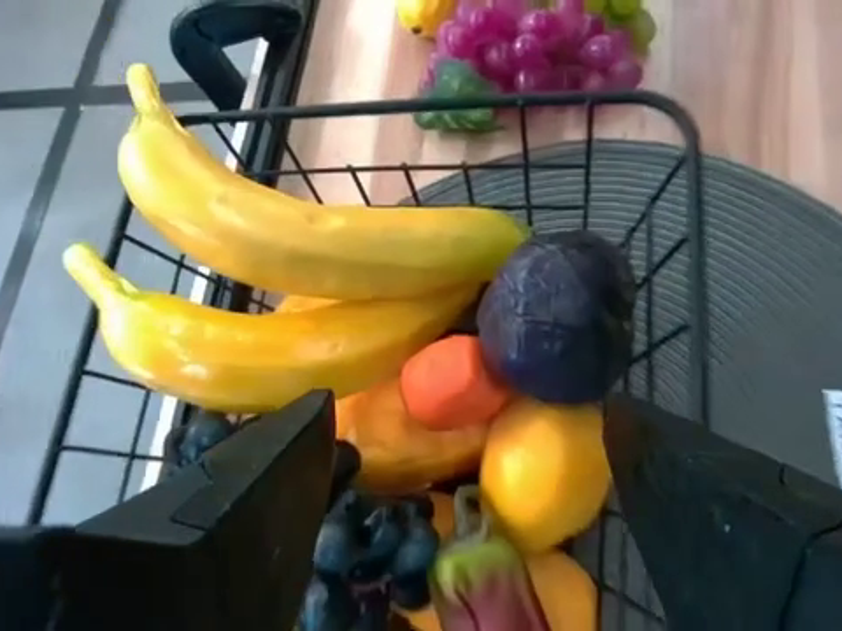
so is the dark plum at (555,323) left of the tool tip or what No
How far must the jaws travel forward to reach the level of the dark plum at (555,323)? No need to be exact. The approach depth from the fingertips to the dark plum at (555,323) is about 8 cm.
